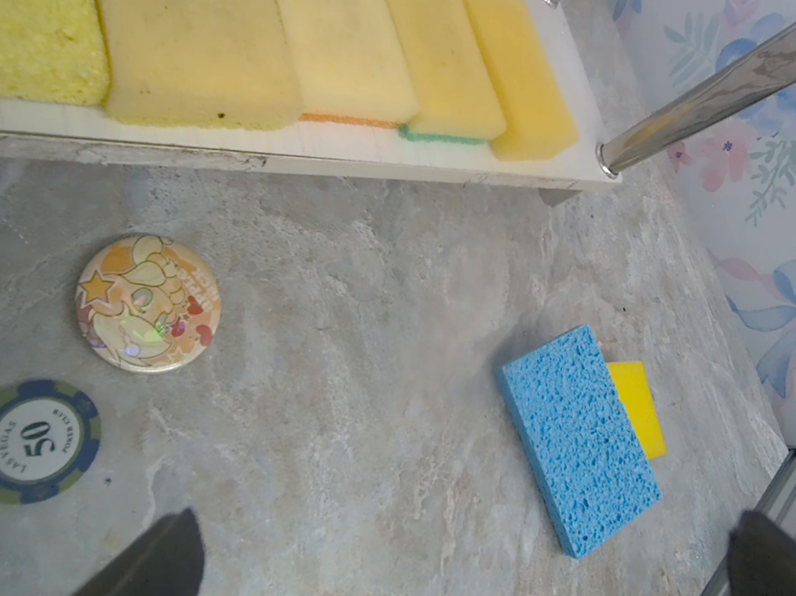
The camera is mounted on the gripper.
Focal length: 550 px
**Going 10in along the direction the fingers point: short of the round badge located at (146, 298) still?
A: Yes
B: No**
B

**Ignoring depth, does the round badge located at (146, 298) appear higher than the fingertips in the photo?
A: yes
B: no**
A

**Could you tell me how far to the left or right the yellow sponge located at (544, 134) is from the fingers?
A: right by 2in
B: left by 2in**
A

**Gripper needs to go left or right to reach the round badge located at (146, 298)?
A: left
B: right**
A

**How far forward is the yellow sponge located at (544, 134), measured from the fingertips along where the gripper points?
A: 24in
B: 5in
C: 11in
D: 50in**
C

